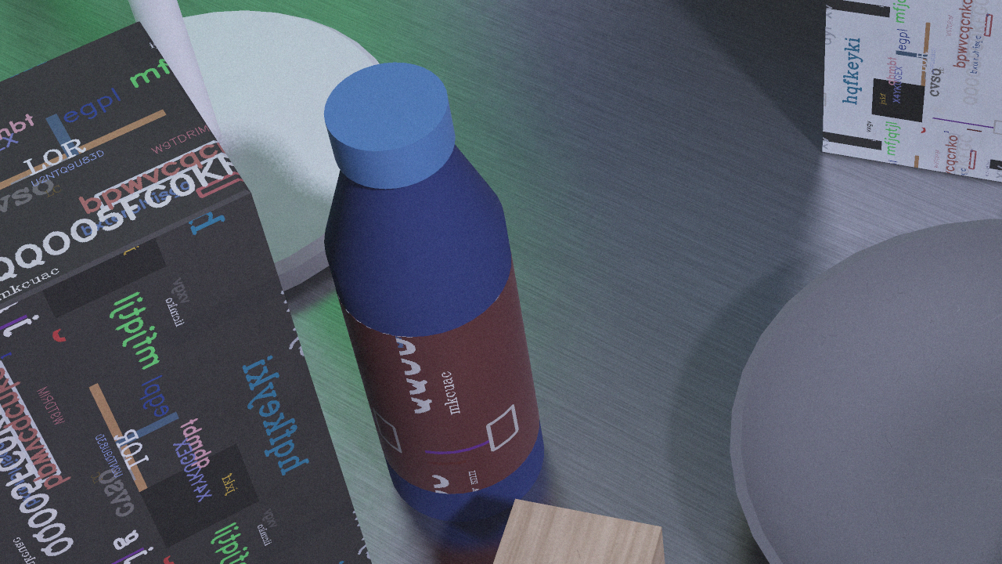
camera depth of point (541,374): 56.2 cm.
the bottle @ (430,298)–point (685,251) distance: 15.5 cm.
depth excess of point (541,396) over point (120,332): 15.7 cm.
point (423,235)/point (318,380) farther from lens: Point (318,380).
